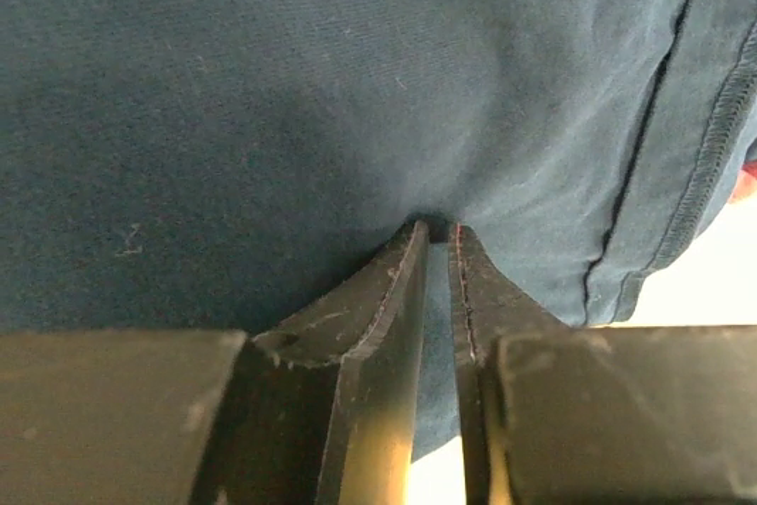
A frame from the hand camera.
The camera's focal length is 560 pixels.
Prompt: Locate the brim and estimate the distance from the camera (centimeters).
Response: brim not visible

